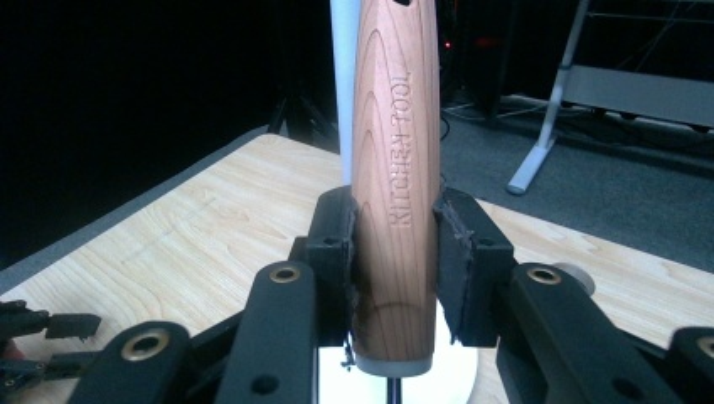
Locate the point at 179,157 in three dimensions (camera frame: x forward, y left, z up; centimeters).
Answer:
(144.3, 69.7, 18.1)

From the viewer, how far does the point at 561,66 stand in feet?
4.635

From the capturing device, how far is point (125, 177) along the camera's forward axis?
51.12 inches

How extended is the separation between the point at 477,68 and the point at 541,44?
31.6cm

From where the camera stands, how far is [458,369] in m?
0.322

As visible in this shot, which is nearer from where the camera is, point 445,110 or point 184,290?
point 184,290

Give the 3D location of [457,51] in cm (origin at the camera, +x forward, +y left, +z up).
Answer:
(199.5, -55.8, 83.1)

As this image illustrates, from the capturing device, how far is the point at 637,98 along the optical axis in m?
1.359

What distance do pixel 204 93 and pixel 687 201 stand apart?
1.867m

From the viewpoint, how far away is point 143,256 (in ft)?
1.537

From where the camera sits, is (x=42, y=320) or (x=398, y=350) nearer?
(x=398, y=350)

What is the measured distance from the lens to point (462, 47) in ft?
6.482

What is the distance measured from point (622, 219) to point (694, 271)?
106.1cm

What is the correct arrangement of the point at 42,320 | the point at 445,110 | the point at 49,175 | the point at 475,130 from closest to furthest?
the point at 42,320 < the point at 49,175 < the point at 475,130 < the point at 445,110

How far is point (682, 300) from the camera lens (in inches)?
14.59

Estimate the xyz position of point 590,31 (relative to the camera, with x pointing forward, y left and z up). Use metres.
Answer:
(1.498, -0.971, 0.711)

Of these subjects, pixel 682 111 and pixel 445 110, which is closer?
pixel 682 111

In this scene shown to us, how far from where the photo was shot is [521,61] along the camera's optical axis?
191.0 cm

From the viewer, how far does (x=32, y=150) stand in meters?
1.052

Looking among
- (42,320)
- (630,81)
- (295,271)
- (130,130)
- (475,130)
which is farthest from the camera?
(475,130)

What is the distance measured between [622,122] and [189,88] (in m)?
1.991

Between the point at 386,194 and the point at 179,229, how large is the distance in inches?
19.14

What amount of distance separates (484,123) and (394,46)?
1.966 m
